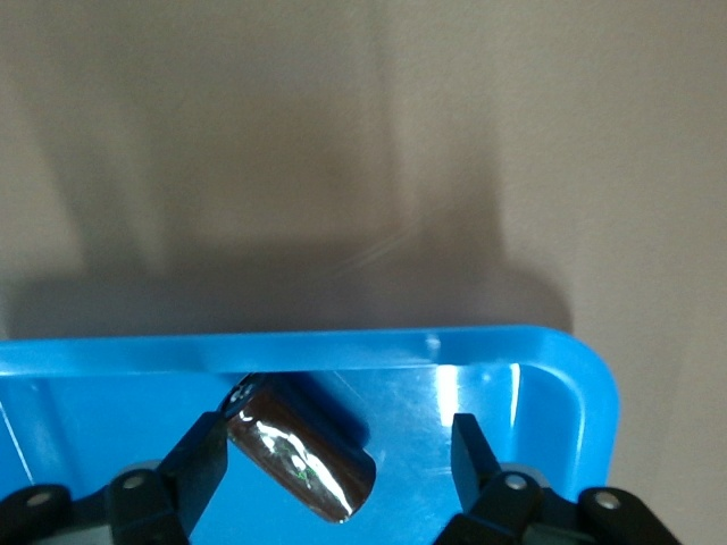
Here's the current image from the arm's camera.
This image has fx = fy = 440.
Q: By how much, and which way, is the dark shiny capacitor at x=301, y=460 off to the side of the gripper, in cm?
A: Left: 1.3 centimeters.
